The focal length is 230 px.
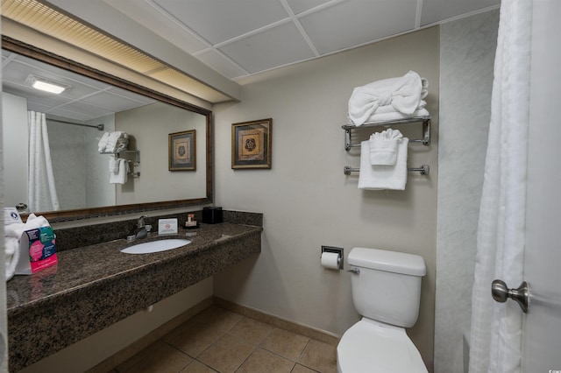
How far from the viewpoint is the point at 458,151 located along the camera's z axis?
55.2 inches

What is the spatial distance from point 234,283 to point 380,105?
1.97 meters

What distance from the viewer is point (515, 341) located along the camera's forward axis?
67 centimetres

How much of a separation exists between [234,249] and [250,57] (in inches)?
58.1

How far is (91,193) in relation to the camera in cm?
148

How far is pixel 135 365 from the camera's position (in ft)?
5.21

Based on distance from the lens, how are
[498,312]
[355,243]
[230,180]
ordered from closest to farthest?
[498,312]
[355,243]
[230,180]

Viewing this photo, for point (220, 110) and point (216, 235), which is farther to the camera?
point (220, 110)

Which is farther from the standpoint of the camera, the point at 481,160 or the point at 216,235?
the point at 216,235

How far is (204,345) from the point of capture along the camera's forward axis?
1.79 meters

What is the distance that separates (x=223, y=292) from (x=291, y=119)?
179 centimetres

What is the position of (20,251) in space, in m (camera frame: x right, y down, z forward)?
(-1.11, 0.28, 1.00)

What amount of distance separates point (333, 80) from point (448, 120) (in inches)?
32.1

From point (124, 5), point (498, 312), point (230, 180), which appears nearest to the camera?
point (498, 312)

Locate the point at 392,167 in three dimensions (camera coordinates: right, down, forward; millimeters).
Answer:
(698, -118, 1453)

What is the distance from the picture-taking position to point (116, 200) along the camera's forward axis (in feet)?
5.29

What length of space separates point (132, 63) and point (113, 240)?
1209mm

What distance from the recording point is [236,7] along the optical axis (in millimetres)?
1293

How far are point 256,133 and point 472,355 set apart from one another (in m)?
1.89

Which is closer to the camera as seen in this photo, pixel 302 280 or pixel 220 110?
pixel 302 280

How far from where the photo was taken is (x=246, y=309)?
2174mm

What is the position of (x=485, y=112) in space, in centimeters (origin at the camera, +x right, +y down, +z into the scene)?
(118, -43, 135)

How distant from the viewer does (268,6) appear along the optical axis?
1282 millimetres
